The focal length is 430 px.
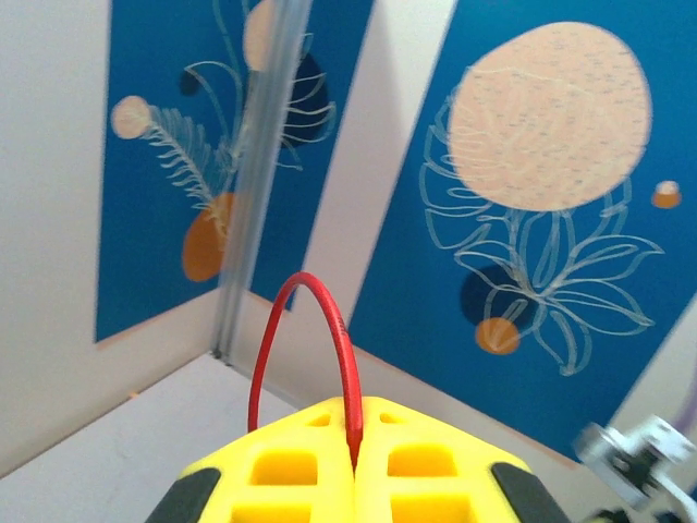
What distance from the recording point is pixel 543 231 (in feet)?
1.907

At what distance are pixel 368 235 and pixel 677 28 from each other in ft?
1.492

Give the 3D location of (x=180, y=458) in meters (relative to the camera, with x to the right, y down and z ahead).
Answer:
(-0.241, 0.281, 0.605)

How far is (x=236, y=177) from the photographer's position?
0.714 meters

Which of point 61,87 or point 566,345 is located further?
point 566,345

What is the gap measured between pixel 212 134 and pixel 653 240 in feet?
1.996

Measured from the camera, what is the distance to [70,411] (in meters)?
0.586

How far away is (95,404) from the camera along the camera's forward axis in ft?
2.055

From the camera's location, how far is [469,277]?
64.1 centimetres

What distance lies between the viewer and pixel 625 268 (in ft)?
1.809

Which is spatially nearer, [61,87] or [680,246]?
[61,87]

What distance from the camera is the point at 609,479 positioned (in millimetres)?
255

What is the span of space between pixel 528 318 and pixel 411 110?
346mm

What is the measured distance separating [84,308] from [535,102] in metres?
0.634

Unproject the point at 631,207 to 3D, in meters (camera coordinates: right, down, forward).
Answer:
(0.353, -0.067, 0.532)

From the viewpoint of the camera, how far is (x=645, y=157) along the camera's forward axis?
0.513 metres

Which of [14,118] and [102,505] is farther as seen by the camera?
[102,505]
